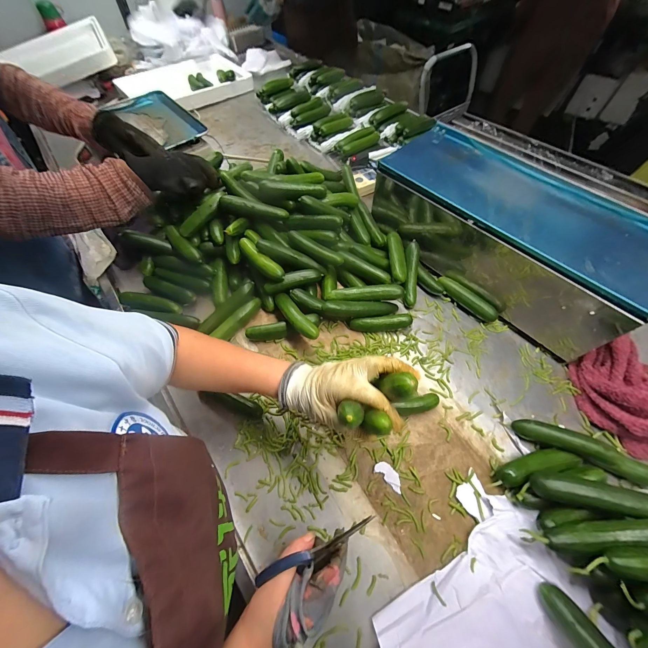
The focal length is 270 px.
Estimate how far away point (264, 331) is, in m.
0.51
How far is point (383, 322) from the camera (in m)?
0.52
